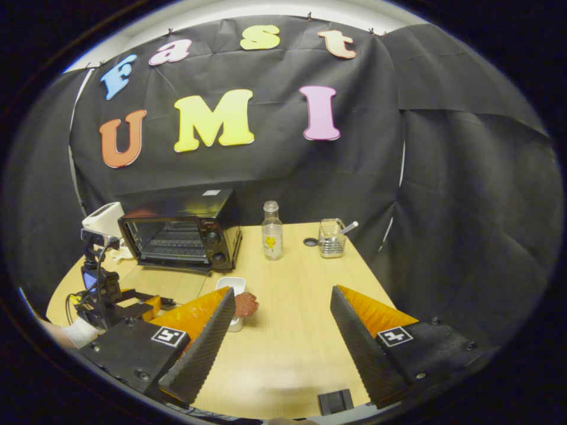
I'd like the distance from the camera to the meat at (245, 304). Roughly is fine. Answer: The camera is separated from the meat at (245, 304) by 31 centimetres.
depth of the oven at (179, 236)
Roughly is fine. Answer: The estimated depth of the oven at (179, 236) from the camera is 60 centimetres.
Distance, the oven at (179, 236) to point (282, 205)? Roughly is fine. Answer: A straight line from the oven at (179, 236) to point (282, 205) would be 47 centimetres long.
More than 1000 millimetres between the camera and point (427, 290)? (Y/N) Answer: N
